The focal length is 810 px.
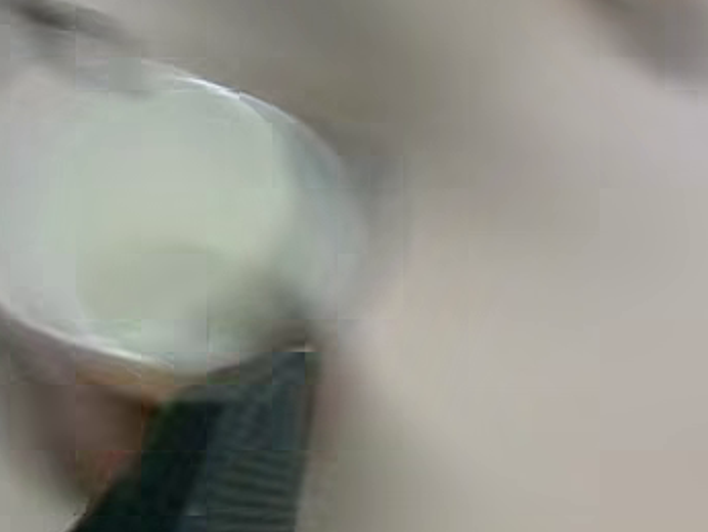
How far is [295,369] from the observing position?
9.9 centimetres

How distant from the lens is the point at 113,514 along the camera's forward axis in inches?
2.67

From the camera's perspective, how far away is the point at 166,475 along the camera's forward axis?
0.233 ft

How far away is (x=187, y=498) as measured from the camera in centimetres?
6.8
